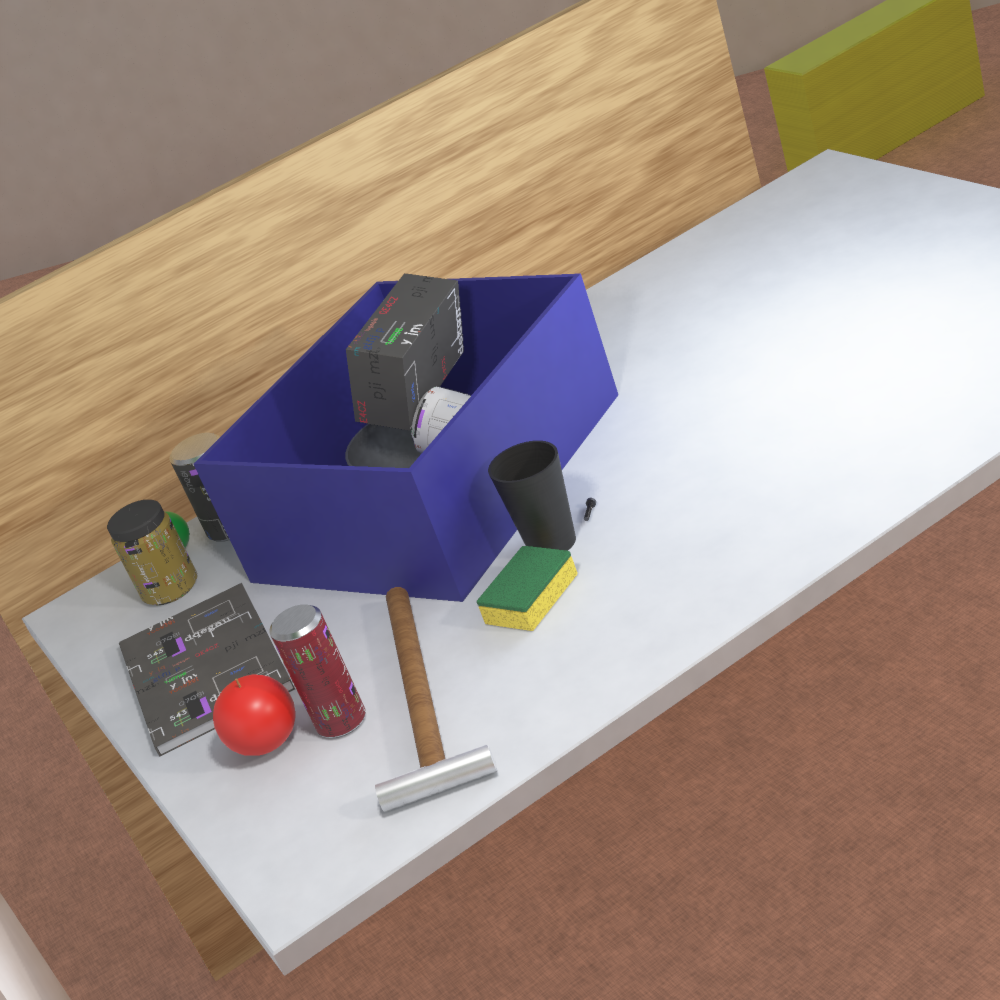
[request] I'd like the distance from the camera to the cup seen at 535,494. I need it in meters.
[reply] Roughly 1.74 meters.
[request] Where along the depth axis is the box seen at 405,350, counting from the camera? I need it in meters.
[reply] About 1.83 meters from the camera.
[request] Point 255,513 or the can seen at 317,670: which one is farther away from the camera?
[reply] Point 255,513 is farther.
[request] Which lies at a shorter distance from the camera: point 407,507 or point 409,436?
[reply] Point 407,507, by the look of it.
[request] which is nearer, point 288,357 or the book seen at 197,664
[reply] That would be the book seen at 197,664.
[request] How far does point 951,399 lie from the point of view of this shot? I need it in meters.
[reply] It's about 1.81 meters away.
[request] How far into the scene is point 188,461, counting from the camera? I need it in meters.
[reply] Close to 1.98 meters.
[request] how far between the cup seen at 535,494 and point 409,436
I need it in meters.
[reply] 0.36 meters or so.
